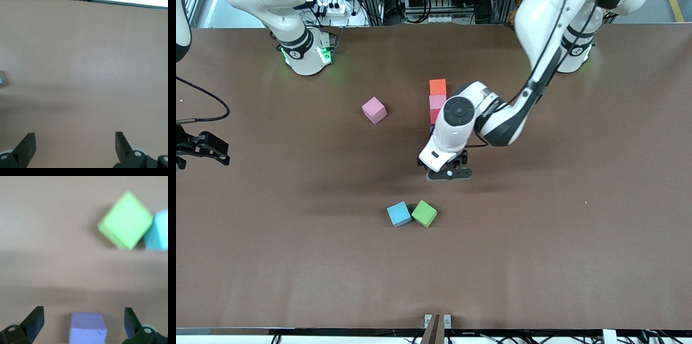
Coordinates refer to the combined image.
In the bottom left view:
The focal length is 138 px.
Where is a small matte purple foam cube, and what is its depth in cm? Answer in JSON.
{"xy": [87, 328], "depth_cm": 22.2}
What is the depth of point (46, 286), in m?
0.263
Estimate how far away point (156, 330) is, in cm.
30.4
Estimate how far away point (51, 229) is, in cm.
25.1
